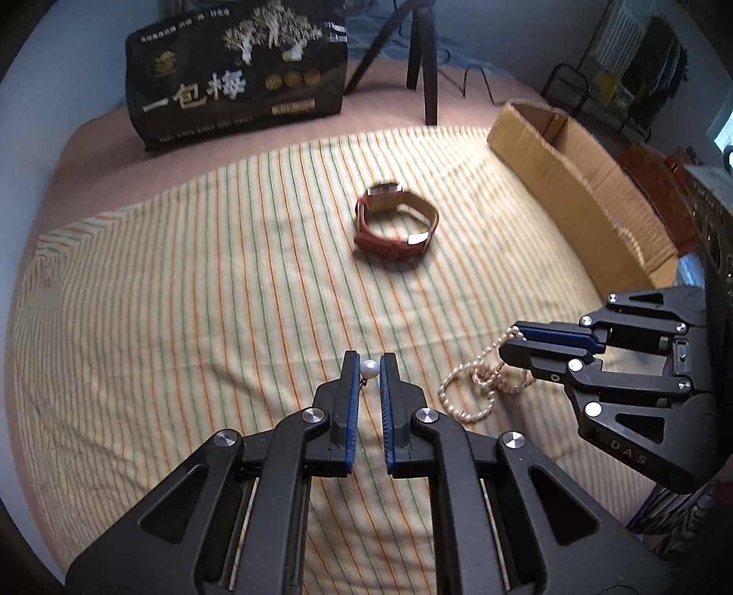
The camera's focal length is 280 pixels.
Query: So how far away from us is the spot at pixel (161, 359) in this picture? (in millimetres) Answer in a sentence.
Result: The camera is separated from the spot at pixel (161, 359) by 139 millimetres.
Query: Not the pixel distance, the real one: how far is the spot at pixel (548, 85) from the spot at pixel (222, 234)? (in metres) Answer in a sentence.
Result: The straight-line distance between the spot at pixel (548, 85) and the spot at pixel (222, 234) is 2.153 metres.
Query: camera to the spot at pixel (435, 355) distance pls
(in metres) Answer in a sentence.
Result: The spot at pixel (435, 355) appears at a camera distance of 0.166 metres.
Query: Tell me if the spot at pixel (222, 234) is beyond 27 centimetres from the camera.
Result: No.
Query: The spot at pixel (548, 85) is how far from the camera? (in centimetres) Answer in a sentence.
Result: The spot at pixel (548, 85) lies at roughly 122.7 centimetres from the camera.
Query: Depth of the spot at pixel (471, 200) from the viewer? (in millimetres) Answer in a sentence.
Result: Looking through the camera, the spot at pixel (471, 200) is about 231 millimetres away.
